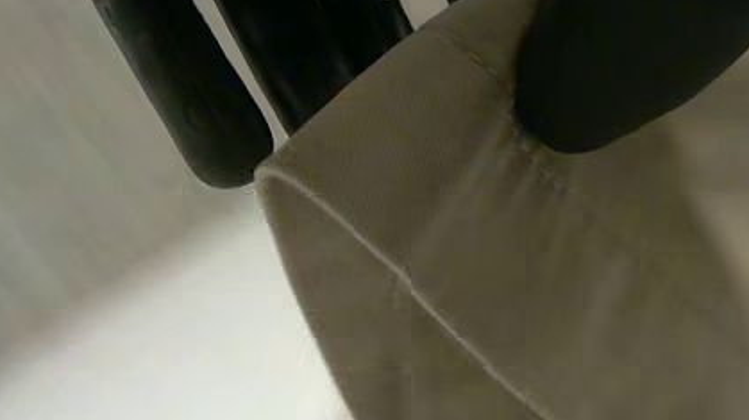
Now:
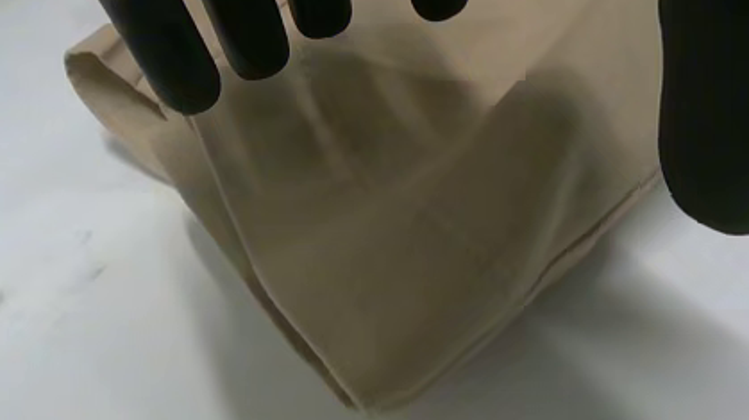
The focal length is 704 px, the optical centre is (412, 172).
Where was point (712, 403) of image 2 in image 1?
out of view
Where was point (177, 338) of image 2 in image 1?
out of view
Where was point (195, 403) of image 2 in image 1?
out of view
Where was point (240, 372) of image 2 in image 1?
out of view
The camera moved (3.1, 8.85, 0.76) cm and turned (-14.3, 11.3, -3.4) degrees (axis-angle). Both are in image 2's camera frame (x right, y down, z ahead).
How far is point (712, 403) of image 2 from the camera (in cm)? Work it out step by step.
Same point in image 1: out of view, so can't triangulate
Depth by eye ≈ 16.0 cm
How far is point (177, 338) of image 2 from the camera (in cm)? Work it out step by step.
Same point in image 1: out of view, so can't triangulate
Depth by eye ≈ 20.4 cm
